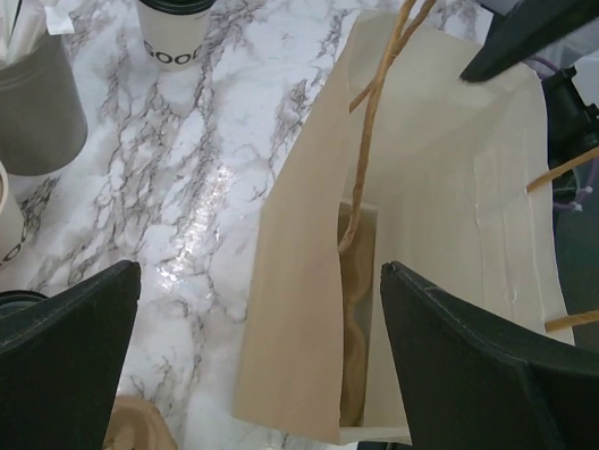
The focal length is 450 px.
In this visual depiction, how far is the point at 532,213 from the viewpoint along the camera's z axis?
9.61 inches

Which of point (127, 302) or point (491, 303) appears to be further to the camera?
point (491, 303)

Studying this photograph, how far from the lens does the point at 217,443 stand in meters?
0.392

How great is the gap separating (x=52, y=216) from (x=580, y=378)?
0.452 metres

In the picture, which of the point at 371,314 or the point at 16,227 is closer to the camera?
the point at 16,227

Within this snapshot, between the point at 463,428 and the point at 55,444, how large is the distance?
8.5cm

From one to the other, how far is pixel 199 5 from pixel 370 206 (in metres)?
0.258

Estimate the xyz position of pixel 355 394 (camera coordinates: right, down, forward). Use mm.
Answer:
(49, 149, 395)

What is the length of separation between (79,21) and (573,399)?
1.912 ft

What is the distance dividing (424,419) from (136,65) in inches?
19.59

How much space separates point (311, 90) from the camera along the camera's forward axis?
552mm

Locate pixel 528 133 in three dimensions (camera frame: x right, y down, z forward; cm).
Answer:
(13.6, -5.5, 26.9)

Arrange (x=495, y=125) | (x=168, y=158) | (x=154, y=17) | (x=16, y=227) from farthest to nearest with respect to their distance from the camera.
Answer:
(x=168, y=158) > (x=154, y=17) > (x=16, y=227) > (x=495, y=125)

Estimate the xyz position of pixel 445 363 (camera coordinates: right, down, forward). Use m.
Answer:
(0.031, 0.029, 0.097)

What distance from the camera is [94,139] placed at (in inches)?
17.79

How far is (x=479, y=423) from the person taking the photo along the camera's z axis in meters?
0.081

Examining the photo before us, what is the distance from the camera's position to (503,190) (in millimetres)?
273

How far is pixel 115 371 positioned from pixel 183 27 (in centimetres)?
39.0

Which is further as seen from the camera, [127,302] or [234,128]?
[234,128]

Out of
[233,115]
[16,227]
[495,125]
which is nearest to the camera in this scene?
[495,125]

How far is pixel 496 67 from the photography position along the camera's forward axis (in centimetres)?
15.6

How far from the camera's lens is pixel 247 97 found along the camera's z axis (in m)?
0.522

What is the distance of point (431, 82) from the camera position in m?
0.293
